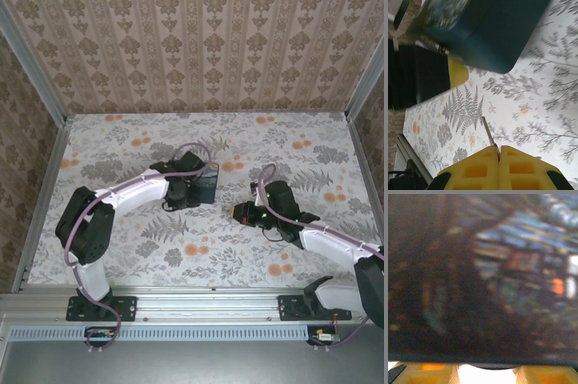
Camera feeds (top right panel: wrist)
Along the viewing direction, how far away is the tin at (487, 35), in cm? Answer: I'd estimate 13.4 centimetres.
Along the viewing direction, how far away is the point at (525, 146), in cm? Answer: I'd estimate 18.4 centimetres.
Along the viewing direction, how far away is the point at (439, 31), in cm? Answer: I'd estimate 13.7 centimetres.
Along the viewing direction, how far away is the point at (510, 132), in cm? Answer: I'd estimate 20.4 centimetres.
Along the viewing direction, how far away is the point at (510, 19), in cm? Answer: I'd estimate 14.1 centimetres.
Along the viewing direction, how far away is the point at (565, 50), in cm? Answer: I'd estimate 15.6 centimetres.
